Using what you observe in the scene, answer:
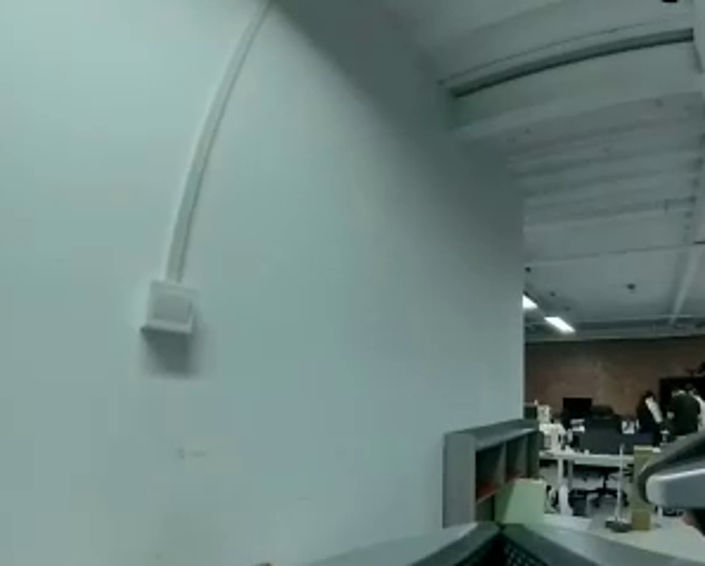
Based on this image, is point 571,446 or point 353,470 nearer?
point 353,470

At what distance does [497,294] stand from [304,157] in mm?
1288

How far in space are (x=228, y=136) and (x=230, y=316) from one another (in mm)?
401

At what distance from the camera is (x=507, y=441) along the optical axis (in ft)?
4.80

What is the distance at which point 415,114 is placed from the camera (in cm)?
142.6

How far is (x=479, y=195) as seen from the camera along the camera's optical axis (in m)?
1.79

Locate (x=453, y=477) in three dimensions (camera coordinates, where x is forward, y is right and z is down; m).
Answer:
(1.208, 0.349, 0.747)

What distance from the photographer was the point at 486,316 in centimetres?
169.7

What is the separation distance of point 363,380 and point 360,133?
77.9cm

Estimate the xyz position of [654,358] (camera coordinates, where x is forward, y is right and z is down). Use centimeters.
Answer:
(339.2, 379.9, 86.3)

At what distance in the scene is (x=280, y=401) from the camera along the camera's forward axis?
2.822 ft

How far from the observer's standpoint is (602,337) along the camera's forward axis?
3853 mm

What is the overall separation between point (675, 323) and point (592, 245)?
7.001 feet

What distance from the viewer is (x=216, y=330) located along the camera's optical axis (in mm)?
785

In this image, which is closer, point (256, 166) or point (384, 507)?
point (256, 166)

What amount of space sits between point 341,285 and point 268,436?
0.45 m

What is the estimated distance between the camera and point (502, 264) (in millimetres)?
1924

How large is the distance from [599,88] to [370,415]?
60.55 inches

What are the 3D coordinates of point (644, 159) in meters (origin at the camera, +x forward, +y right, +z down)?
(1.643, 1.638, -0.839)

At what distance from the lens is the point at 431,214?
1438 mm

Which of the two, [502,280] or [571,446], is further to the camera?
[571,446]

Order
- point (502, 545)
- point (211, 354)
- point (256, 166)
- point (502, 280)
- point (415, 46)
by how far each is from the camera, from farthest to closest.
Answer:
point (502, 280)
point (415, 46)
point (256, 166)
point (211, 354)
point (502, 545)

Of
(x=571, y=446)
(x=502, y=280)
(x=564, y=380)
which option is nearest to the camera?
(x=502, y=280)
